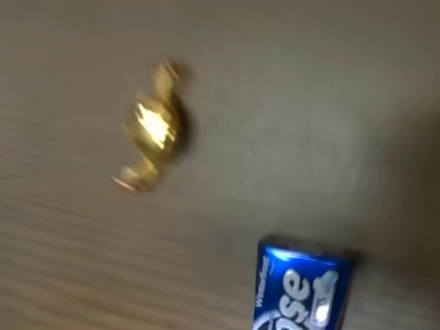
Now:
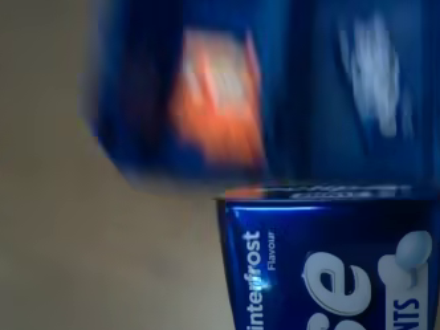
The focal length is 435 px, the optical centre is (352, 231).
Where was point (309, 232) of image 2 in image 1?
moved
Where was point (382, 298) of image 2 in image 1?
moved
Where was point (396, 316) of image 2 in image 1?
moved
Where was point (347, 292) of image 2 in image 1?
moved
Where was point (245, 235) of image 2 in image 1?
on the gripper
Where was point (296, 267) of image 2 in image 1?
moved
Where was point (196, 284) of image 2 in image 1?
[289, 112]
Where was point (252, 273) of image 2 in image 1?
moved
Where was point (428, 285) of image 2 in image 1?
on the gripper
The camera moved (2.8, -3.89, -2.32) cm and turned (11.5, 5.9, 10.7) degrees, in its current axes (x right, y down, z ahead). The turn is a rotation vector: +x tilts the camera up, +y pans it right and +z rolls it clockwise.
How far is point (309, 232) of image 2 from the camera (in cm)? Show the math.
Match in image 1: it moved, so can't triangulate
Depth ≈ 6.0 cm
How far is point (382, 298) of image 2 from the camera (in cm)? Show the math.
Match in image 1: it moved, so can't triangulate
Depth ≈ 6.2 cm
